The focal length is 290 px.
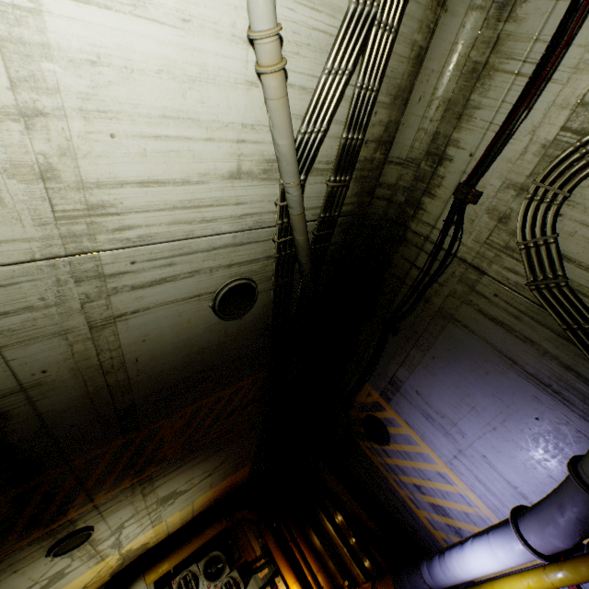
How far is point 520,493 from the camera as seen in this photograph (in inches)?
203

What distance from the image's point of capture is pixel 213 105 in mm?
2975

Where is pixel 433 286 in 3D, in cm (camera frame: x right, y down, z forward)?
(257, -15, 547)

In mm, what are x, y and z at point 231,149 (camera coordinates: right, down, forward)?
(-720, -1654, 3361)

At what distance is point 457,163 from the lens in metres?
4.64

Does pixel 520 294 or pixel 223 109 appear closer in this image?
pixel 223 109

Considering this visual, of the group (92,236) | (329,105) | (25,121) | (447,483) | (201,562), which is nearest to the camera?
(25,121)

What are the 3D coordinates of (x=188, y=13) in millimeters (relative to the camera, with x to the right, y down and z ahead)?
(-883, -2336, 2447)

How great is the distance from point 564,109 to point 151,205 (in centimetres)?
503

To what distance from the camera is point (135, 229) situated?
3.26 metres

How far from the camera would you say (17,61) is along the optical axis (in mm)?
2062

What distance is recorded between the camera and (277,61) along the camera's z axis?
9.25 feet

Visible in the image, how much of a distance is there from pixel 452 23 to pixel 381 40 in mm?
1453

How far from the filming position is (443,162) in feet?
15.8

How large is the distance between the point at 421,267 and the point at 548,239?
75.4 inches

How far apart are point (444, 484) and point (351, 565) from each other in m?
7.00

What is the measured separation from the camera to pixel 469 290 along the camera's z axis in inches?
196

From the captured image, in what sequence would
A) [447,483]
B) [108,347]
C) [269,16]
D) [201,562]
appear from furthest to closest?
[201,562], [447,483], [108,347], [269,16]

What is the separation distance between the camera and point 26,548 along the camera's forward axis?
5.65 metres

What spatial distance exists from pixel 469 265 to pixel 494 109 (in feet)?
7.33

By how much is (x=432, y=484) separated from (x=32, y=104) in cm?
887

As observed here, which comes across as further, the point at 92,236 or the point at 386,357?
the point at 386,357

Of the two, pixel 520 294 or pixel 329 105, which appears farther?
pixel 520 294
